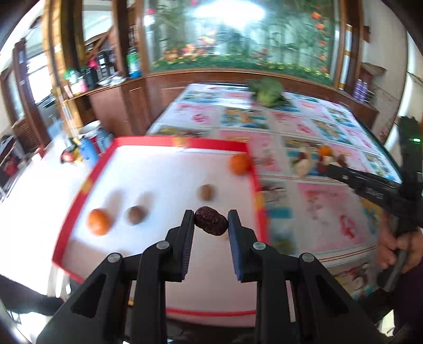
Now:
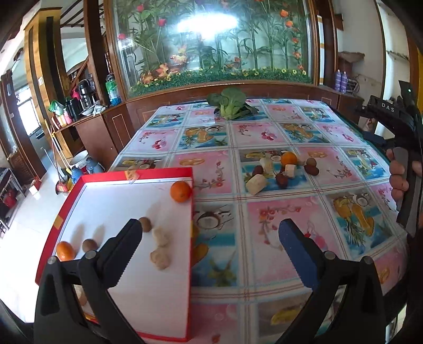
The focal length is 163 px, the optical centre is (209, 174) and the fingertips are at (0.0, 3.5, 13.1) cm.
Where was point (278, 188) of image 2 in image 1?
[318, 174]
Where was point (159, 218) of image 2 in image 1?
[217, 188]
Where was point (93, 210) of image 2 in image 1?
[133, 175]
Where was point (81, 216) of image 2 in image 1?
[118, 181]
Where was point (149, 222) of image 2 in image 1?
[212, 191]
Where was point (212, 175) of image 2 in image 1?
[260, 154]
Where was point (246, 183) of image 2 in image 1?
[292, 165]
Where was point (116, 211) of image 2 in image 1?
[164, 177]
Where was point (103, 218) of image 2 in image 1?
[148, 184]
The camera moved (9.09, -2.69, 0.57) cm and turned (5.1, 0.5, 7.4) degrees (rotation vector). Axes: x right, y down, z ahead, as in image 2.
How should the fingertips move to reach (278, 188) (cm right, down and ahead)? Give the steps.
In image 1: (318, 174)
Lens distortion: too large to triangulate
Depth by eye: about 26.4 cm
Right of the camera: about 12.0 cm
Down from the camera: about 2.4 cm
From the fingertips = (right, down, depth) - fingertips = (12.0, 2.4, 26.4) - (0.0, 3.5, 13.1) = (12.0, -1.1, 13.3) cm
Is that point where the fingertips would close? no
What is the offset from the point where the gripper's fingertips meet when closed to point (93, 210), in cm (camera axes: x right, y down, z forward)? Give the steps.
In image 1: (133, 175)
Lens distortion: too large to triangulate
Depth by eye: about 24.5 cm
Right of the camera: about -22.0 cm
Down from the camera: about 6.9 cm
From the fingertips = (right, down, depth) - fingertips = (-22.0, 6.9, 24.5) - (0.0, 3.5, 13.1) = (-22.0, 3.4, 11.4) cm
Is that point where the fingertips would close? no
